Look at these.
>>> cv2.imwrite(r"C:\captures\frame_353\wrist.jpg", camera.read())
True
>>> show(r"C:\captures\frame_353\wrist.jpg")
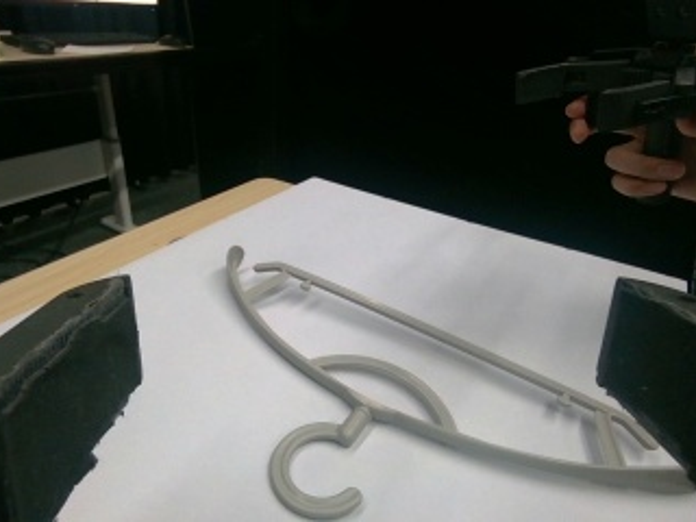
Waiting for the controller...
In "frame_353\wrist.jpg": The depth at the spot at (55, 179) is 165.8 cm.
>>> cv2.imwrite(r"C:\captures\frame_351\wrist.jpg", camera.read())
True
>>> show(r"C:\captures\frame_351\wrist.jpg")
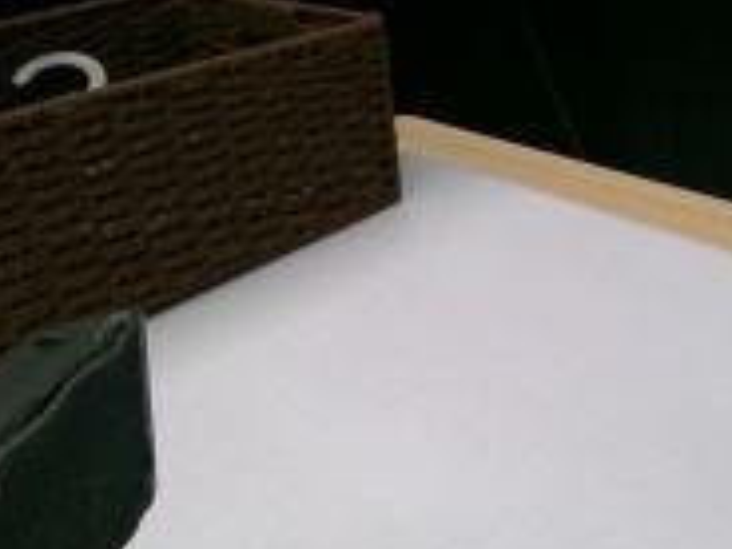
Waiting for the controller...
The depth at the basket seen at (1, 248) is 42.5 cm.
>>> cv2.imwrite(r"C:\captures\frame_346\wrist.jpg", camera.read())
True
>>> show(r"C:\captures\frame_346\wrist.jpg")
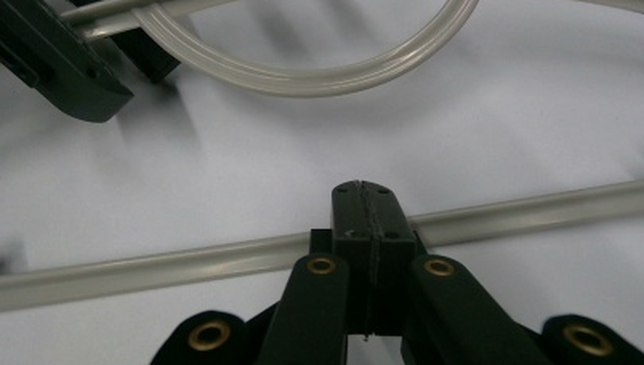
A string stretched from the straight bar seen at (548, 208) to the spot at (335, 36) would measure 11.9 cm.
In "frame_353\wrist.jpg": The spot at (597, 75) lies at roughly 36.0 cm from the camera.
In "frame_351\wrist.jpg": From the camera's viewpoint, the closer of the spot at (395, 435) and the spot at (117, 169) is the spot at (395, 435).
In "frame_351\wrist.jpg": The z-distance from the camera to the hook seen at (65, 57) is 66.3 cm.
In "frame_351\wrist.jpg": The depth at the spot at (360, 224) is 55.1 cm.
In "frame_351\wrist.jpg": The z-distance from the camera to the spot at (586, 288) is 44.7 cm.
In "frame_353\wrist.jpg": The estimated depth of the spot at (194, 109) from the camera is 161.1 cm.
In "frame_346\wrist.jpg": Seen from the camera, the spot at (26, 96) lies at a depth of 15.9 cm.
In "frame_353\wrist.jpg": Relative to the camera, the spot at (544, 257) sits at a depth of 57.0 cm.
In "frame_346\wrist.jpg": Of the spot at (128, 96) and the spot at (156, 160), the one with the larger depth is the spot at (156, 160).
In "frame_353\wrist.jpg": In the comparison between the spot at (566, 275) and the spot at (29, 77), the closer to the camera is the spot at (566, 275).
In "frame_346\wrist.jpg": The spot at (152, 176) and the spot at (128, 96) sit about 3.2 cm from each other.
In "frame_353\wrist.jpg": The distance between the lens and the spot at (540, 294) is 49.6 cm.
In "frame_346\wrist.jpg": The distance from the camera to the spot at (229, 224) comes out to 12.6 cm.
